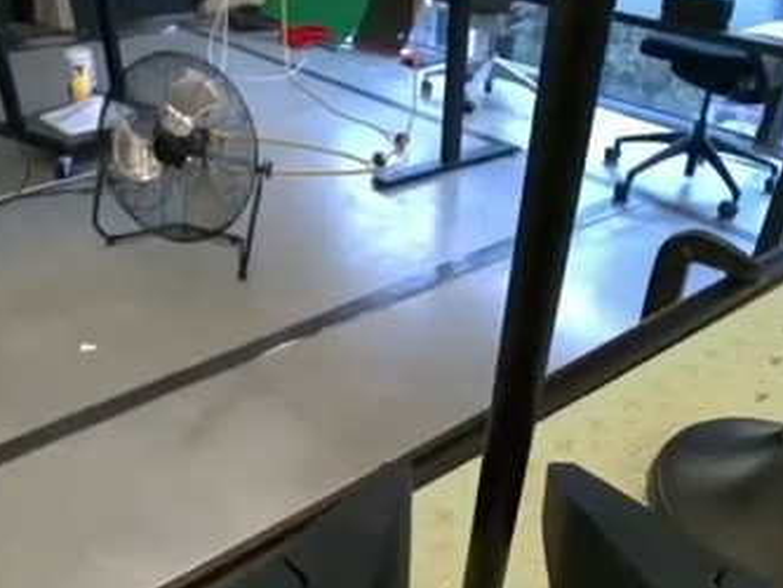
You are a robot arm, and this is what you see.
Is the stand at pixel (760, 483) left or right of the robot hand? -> right
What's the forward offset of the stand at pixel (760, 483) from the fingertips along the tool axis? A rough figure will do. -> 8 cm
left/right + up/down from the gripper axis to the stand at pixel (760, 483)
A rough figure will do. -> right by 8 cm / down by 4 cm
